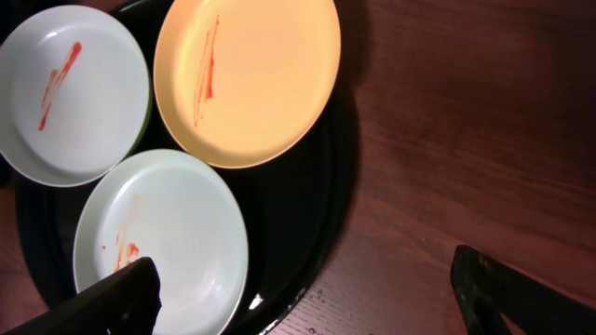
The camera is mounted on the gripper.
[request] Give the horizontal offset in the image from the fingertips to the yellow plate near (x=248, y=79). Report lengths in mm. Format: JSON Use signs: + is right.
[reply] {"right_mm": -44}
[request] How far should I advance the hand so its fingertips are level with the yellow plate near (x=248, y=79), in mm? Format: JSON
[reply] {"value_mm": 206}
